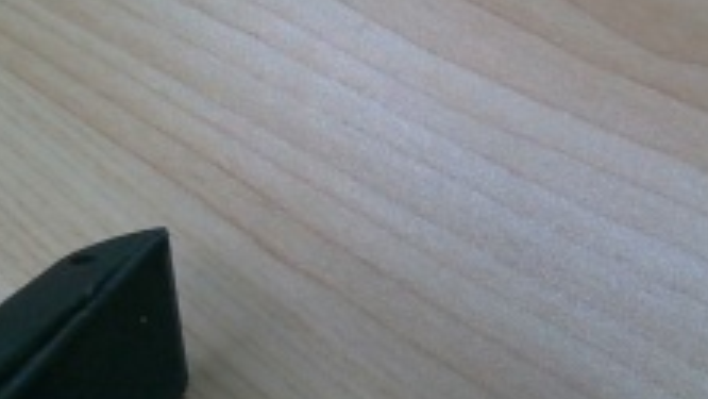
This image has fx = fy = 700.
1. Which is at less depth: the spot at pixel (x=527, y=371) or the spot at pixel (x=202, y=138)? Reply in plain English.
That would be the spot at pixel (x=527, y=371).
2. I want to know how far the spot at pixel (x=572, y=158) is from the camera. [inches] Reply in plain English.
Somewhere near 4.3 inches.
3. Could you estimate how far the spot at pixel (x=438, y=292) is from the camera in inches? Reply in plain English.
Estimated at 4.0 inches.
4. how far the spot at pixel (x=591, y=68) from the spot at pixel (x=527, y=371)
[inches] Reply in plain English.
2.1 inches
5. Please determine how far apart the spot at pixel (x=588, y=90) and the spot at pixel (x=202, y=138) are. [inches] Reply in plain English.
2.6 inches
